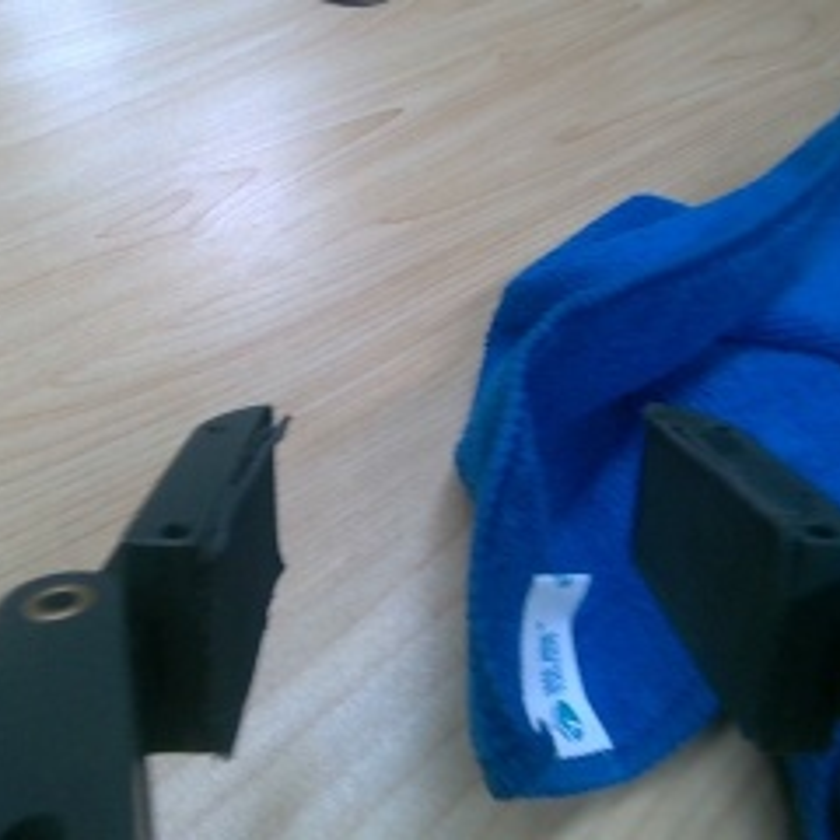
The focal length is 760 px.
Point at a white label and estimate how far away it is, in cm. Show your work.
Location: (554, 663)
Edges: (548, 574), (571, 758)
Apparent size = sqrt((571 - 548)**2 + (758 - 574)**2) = 185 px
Real size ~ 3.6 cm
Depth = focal length * real size / apparent size = 760 * 3.6 / 185 = 14.8 cm
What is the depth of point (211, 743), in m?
0.078
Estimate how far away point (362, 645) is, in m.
0.161
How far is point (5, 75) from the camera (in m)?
0.297
